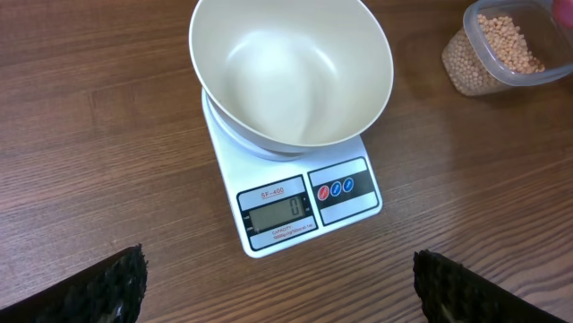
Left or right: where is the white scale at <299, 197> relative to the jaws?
Right
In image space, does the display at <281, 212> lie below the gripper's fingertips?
No
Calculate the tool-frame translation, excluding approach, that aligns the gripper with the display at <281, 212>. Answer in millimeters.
Left: 5 millimeters, down: 90 millimeters
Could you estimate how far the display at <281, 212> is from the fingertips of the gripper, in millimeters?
180 millimeters
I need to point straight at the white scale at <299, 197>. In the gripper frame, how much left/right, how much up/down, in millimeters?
Right: 12 millimeters, down: 82 millimeters
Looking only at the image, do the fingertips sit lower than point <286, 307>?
No
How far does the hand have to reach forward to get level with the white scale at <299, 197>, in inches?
6.6 inches
